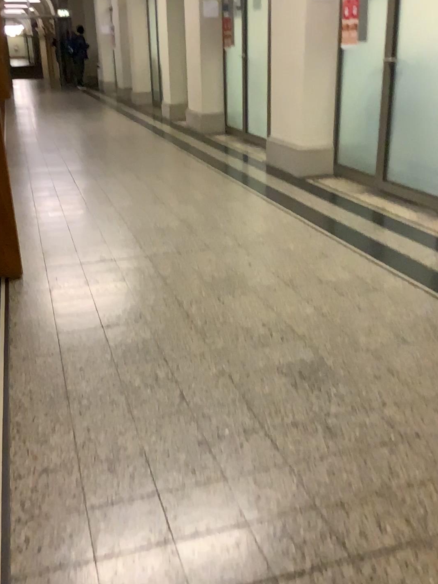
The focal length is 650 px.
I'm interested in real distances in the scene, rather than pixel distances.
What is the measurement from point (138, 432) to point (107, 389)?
13.0 inches

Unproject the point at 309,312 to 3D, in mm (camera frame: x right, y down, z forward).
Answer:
(436, 100, 3118)

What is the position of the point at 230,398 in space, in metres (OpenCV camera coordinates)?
(0.04, 0.39, 2.37)

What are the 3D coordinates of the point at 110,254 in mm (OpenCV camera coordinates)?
(-666, -230, 3997)

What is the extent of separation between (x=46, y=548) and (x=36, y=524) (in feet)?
0.34

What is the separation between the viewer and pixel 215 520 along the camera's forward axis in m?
1.75

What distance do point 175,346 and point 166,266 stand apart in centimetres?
107

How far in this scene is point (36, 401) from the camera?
2367 mm

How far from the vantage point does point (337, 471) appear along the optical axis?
1.95 m

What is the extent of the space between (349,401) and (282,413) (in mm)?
261

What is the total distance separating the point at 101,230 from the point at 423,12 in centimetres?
290

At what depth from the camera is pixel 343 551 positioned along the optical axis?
164 cm

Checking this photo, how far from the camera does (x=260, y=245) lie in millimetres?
4175

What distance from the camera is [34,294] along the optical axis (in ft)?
11.1

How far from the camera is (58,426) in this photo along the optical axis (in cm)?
221

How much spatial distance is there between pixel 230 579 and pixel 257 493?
33 centimetres

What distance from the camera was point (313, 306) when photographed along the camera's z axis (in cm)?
319

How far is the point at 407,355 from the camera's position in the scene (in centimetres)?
267
